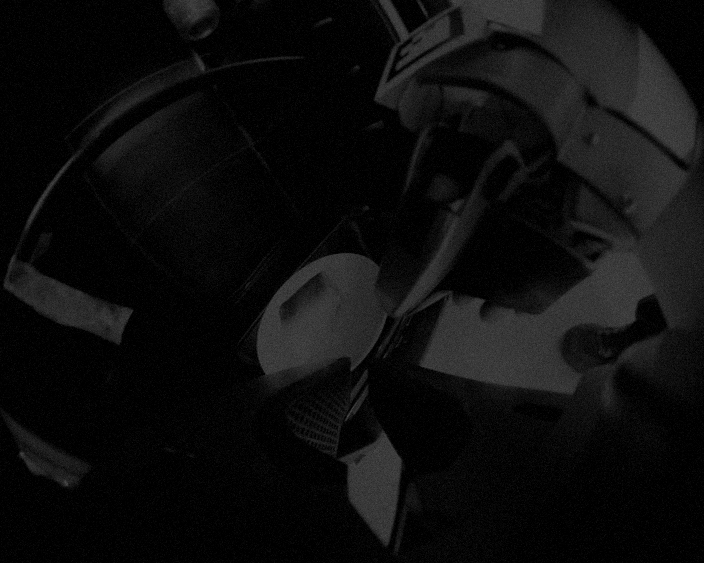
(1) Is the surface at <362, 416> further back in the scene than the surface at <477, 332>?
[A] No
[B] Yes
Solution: [A]
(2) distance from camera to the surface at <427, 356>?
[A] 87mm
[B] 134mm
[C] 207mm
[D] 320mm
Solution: [D]
